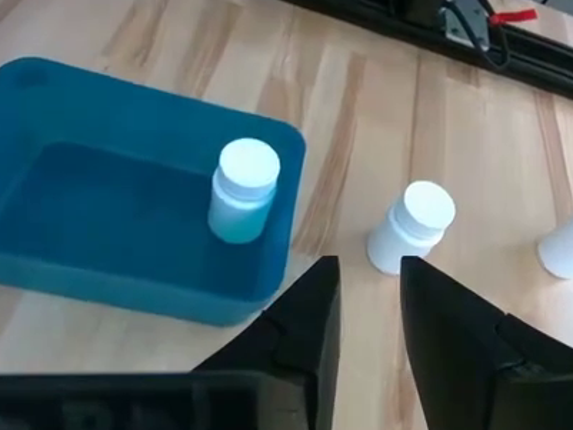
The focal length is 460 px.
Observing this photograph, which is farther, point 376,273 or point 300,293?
point 376,273

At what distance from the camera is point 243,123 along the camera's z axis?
0.302 m

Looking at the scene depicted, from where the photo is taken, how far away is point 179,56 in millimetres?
410

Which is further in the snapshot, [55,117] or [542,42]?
[542,42]

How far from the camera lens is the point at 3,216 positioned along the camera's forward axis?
308mm

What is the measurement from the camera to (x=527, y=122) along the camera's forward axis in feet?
1.500

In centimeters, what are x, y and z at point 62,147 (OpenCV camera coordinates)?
(-15.5, -4.7, 34.0)

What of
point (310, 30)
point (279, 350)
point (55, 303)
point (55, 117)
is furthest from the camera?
point (310, 30)

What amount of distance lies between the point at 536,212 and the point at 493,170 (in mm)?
53

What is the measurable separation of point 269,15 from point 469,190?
0.857 ft

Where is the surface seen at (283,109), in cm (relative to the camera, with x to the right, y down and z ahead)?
(-0.2, -9.1, 40.2)

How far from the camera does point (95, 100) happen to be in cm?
30.9

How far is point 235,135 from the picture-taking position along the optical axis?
0.310 m

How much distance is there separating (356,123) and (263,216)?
15.4cm

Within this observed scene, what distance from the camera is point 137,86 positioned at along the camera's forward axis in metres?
0.294

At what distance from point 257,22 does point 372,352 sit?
1.074 feet

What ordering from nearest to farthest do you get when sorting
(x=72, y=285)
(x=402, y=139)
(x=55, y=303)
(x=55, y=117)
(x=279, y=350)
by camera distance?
1. (x=279, y=350)
2. (x=72, y=285)
3. (x=55, y=303)
4. (x=55, y=117)
5. (x=402, y=139)

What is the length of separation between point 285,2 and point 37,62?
0.887 ft

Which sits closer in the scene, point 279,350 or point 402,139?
point 279,350

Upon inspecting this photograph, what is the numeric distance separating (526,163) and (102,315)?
1.253ft

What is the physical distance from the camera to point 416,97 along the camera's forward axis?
0.443 meters

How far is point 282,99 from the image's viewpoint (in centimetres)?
40.8

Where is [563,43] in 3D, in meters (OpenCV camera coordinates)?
(0.349, -0.216, 0.543)
